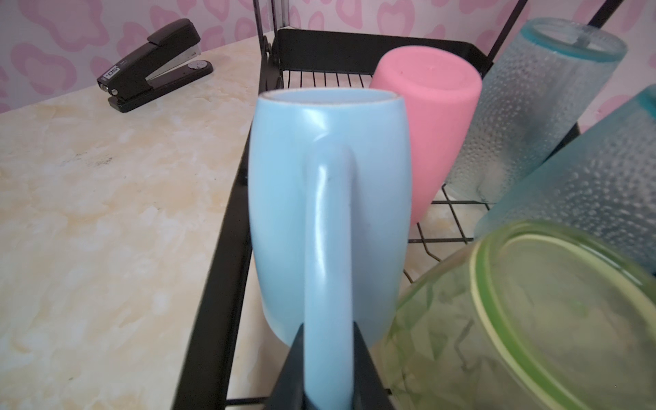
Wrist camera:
Is point 558,346 farther from the camera than point 246,72, or is it the other way around?
Point 246,72

Need depth of point 369,361 from the camera.
0.069 m

Can you estimate how far point 558,346 is from point 246,72?
0.448 m

Quick one: depth of point 252,31?
0.545 m

Estimate how far from the lens point 267,161 is.
0.085 m

